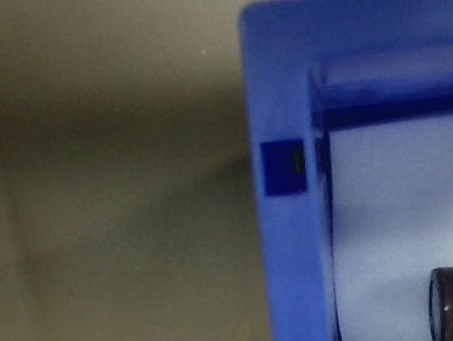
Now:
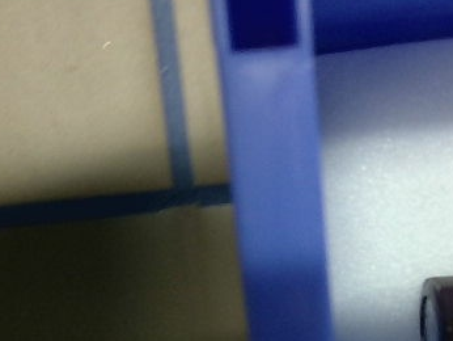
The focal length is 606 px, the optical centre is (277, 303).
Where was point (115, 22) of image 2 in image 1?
out of view
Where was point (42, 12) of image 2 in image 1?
out of view
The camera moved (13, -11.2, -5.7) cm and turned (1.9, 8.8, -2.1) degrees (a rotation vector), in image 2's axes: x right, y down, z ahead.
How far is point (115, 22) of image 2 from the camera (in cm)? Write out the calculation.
Match in image 1: out of view, so can't triangulate
Depth ≈ 26.7 cm
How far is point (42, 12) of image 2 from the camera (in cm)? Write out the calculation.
Match in image 1: out of view, so can't triangulate
Depth ≈ 26.5 cm
